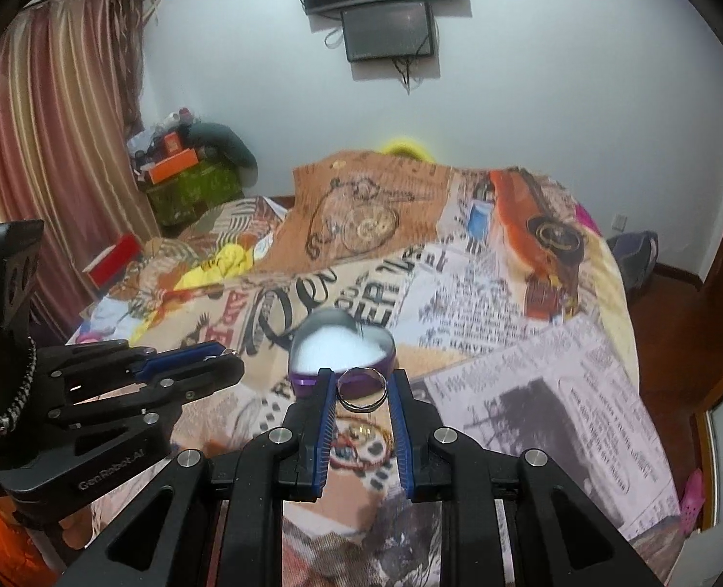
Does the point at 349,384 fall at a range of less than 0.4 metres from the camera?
Yes
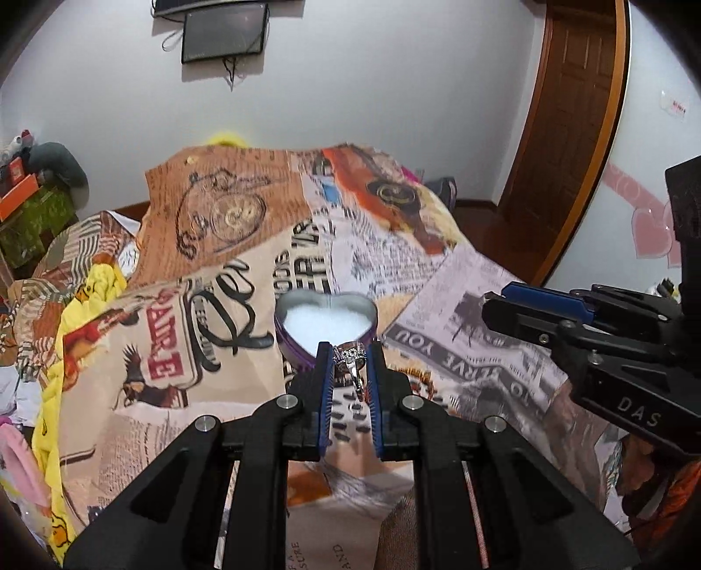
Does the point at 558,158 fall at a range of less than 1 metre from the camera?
No
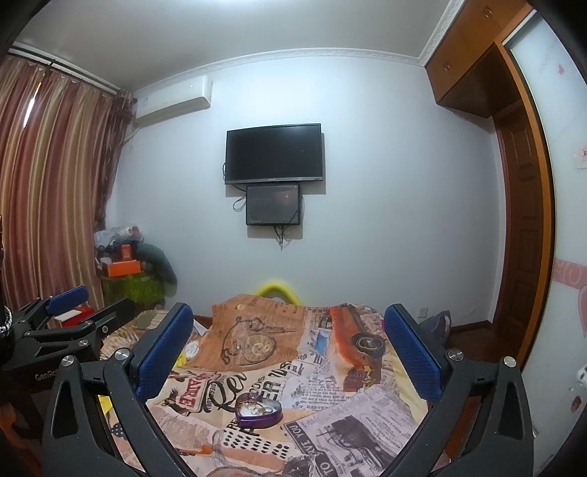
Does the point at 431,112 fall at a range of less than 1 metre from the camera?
No
